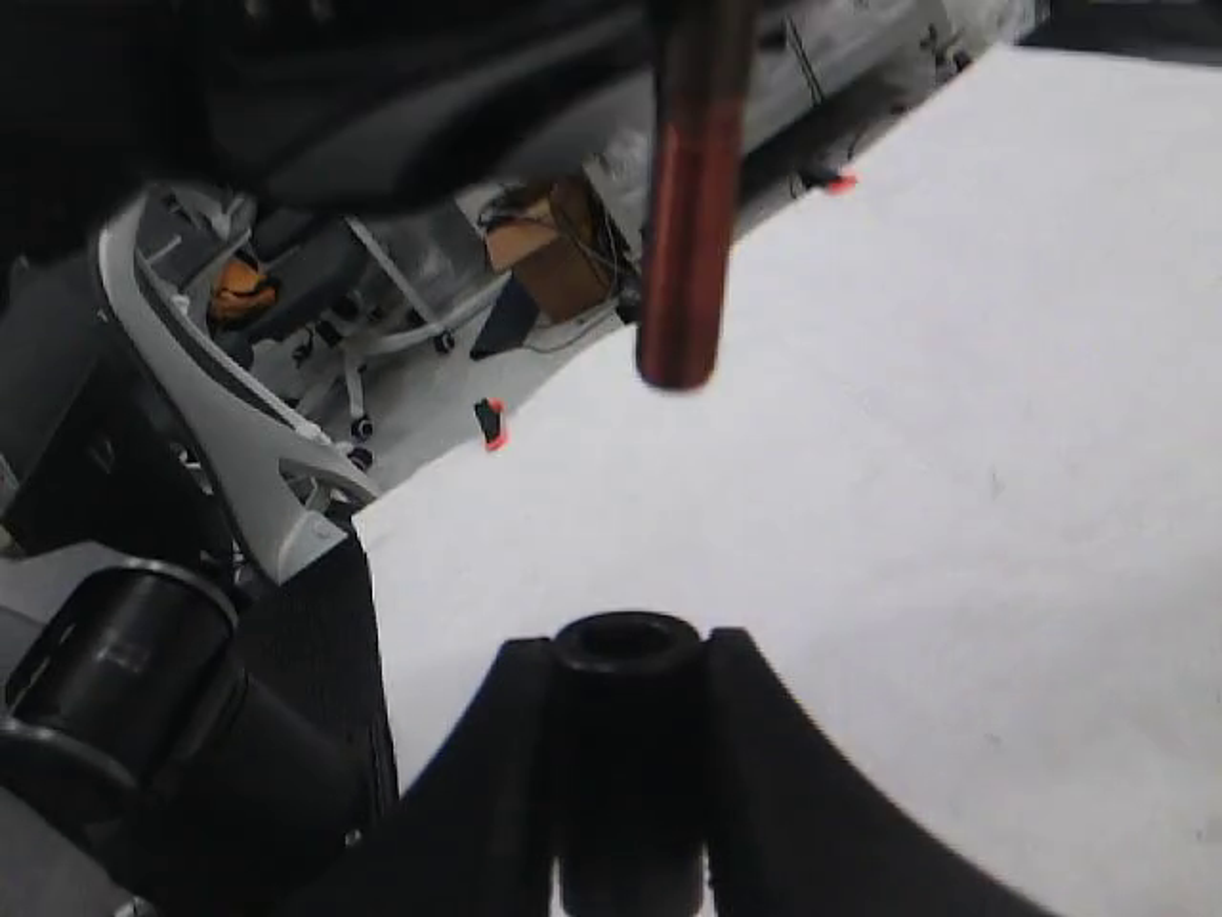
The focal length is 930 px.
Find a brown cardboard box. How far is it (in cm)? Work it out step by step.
Location: (562, 276)
Endpoints: (533, 201), (563, 319)
Span in the image = sqrt((563 - 533)**2 + (319 - 201)**2) = 122 px
Real span ~ 33.4 cm
Distance from the camera = focal length * real span / span in the image = 930 * 33.4 / 122 = 254.6 cm
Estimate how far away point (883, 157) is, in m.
0.705
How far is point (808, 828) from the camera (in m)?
0.075
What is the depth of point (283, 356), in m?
3.361
